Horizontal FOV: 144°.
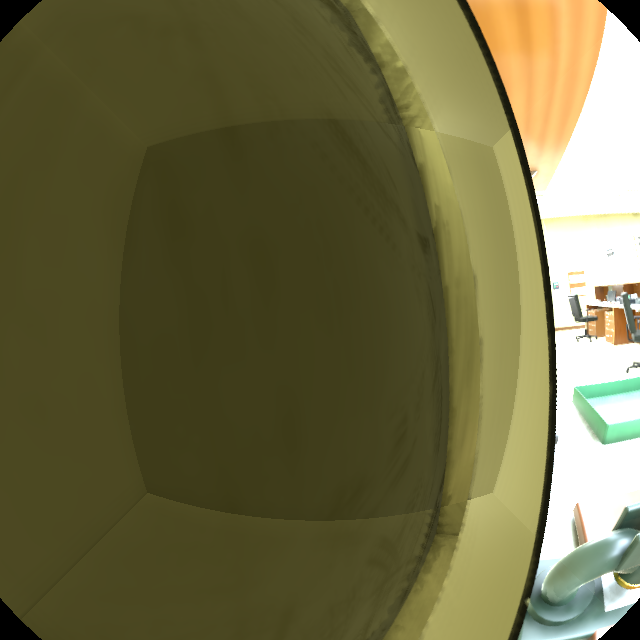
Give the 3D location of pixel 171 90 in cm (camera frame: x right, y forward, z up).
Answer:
(-9.0, 9.1, 13.9)

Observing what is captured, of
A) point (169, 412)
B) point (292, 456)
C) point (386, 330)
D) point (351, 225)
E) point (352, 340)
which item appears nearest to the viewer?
point (169, 412)

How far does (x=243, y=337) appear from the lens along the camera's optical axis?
136 mm

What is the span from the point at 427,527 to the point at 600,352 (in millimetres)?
4759

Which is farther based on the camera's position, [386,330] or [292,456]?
[386,330]

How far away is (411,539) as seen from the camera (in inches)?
17.37

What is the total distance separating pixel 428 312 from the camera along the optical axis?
1.839ft

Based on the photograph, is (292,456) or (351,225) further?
(351,225)

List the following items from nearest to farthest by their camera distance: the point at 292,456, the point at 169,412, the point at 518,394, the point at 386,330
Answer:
1. the point at 518,394
2. the point at 169,412
3. the point at 292,456
4. the point at 386,330

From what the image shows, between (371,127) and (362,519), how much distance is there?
640mm

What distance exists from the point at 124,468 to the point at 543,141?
0.705m

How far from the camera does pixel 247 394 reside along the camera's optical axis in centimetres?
13.4

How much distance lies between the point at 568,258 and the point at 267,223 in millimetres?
8401

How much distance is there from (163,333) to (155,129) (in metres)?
0.109

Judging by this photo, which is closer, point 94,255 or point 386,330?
point 94,255

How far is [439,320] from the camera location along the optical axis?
27.54 inches

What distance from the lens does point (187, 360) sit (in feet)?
0.352

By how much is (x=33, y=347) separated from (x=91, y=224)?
5.4cm

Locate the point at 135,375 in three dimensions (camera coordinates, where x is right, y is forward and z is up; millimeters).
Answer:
(-77, 85, -23)

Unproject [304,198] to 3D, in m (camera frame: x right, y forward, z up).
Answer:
(-0.013, 0.194, 0.100)

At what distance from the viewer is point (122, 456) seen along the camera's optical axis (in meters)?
0.073

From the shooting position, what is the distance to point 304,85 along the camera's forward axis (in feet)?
0.698

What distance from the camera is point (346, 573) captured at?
19.8 centimetres
